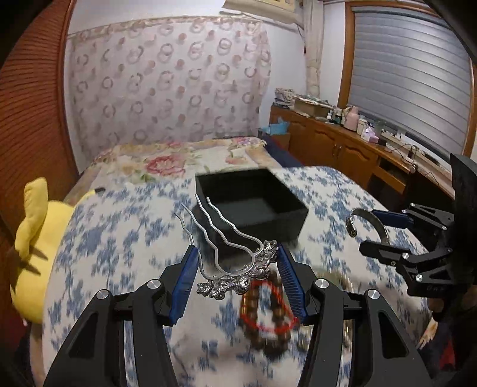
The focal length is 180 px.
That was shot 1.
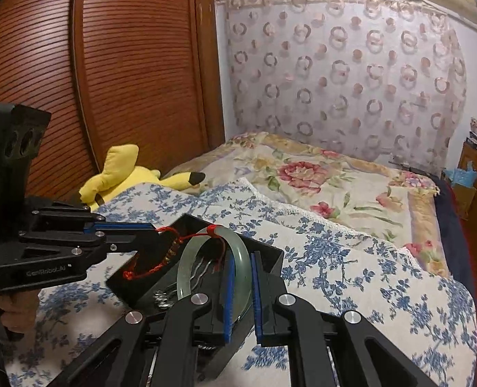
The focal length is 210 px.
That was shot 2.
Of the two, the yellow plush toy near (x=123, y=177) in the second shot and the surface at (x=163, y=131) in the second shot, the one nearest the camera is the yellow plush toy near (x=123, y=177) in the second shot.
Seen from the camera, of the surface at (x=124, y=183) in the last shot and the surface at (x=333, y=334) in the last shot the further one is the surface at (x=124, y=183) in the last shot.
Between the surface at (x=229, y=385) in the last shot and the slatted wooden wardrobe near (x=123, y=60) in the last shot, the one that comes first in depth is the surface at (x=229, y=385) in the last shot.
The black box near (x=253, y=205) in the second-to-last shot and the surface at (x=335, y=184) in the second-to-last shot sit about 24.9cm from each other.
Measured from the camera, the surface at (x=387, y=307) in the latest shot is 16.8cm away.
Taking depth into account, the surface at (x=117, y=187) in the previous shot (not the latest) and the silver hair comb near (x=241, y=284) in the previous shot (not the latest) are 90.3cm apart.
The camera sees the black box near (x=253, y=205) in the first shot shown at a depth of 32.3cm.
